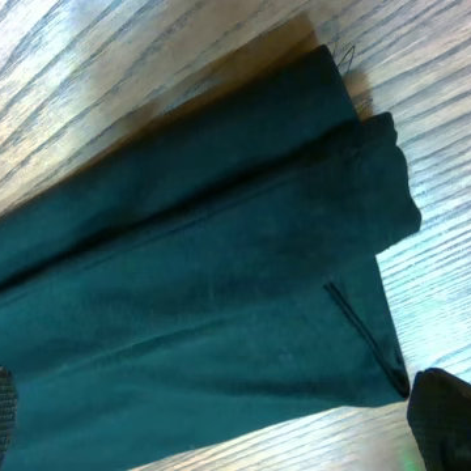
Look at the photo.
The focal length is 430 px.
<question>How much approach distance remains between the fingertips and the garment located at (168, 293)?</question>
<answer>9.6 cm.</answer>
<question>lateral offset of the garment located at (168, 293) from the gripper fingers?</question>
<answer>For the garment located at (168, 293): 2.1 cm left.</answer>
